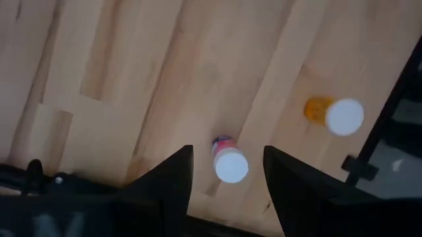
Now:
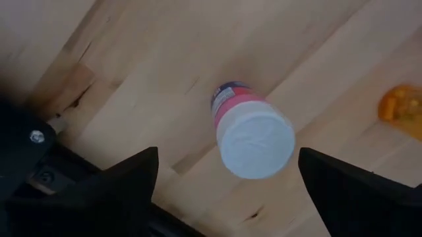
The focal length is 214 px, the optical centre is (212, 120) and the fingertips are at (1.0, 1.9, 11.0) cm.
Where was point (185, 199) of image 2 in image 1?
[221, 210]
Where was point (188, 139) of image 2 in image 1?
[208, 174]
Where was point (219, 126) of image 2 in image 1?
[215, 164]
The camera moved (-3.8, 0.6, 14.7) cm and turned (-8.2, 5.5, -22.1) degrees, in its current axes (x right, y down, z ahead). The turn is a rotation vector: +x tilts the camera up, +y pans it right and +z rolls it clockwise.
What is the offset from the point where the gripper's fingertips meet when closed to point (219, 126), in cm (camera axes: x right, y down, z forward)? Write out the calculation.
Match in image 1: (215, 164)
Lens distortion: small
Without the rotation = (215, 164) rotated by (8.2, -5.5, 22.1) degrees = (184, 128)
Parallax in x = 184 − 219 = -35 px
Pixels from centre = 184 − 212 = -28 px
Depth = (focal length × move right − pixels from centre × move ahead) / parallax = (214 × (-3.8) − (-28) × 14.7) / (-35) = (-813.2 − (-411.6)) / (-35) = -401.6 / (-35) = 11.5 cm
Right of the camera = (x − centre x) × depth / focal length = (219 − 212) × 11.5 / 214 = 0.4 cm
Down from the camera = (y − centre y) × depth / focal length = (126 − 120) × 11.5 / 214 = 0.3 cm
Offset = (right, down, depth) − fingertips = (0.4, 0.3, 11.5) − (1.0, 1.9, 11.0) = (-0.6, -1.6, 0.5) cm
Would the fingertips close on that exact spot? maybe
